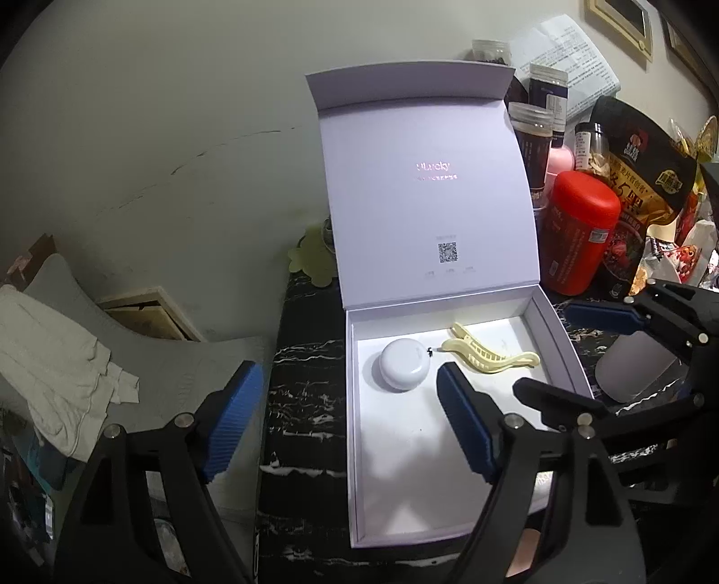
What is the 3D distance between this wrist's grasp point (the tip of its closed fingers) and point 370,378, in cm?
16.2

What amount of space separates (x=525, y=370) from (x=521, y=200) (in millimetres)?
185

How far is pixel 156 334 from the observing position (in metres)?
0.720

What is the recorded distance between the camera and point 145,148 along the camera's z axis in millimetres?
364

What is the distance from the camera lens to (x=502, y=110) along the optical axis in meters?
0.237

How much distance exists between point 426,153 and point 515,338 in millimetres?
229

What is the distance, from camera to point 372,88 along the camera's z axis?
0.233 meters

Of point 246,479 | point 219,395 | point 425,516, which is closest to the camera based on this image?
point 219,395

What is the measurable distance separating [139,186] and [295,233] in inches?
14.06

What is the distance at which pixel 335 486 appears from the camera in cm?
20.8

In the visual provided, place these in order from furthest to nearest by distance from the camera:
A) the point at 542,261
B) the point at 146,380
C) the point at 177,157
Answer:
the point at 146,380, the point at 177,157, the point at 542,261

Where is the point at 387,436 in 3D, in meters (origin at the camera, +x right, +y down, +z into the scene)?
(0.035, 0.141, 0.234)

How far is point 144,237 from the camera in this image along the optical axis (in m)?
0.508

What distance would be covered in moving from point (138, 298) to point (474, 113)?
2.927ft

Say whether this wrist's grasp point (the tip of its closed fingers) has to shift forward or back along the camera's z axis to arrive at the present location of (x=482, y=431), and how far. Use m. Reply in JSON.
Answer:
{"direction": "back", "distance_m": 0.061}

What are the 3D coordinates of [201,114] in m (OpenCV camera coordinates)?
(-0.245, -0.285, 0.341)

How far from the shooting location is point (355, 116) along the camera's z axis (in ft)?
0.839

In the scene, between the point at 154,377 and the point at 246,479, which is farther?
the point at 154,377

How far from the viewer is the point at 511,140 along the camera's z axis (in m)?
0.241

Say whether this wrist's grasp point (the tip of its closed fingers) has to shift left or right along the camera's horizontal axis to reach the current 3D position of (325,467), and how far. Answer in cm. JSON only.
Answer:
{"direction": "left", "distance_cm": 2.4}

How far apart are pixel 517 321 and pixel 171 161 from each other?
60.8 centimetres

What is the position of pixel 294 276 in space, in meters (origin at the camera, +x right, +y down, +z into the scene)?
(-0.086, -0.018, 0.418)

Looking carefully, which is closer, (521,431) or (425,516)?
(521,431)

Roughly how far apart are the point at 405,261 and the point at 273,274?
0.393 metres

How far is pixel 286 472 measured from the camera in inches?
8.74

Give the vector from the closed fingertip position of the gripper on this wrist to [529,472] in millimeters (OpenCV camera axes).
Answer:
(46, 12, -83)
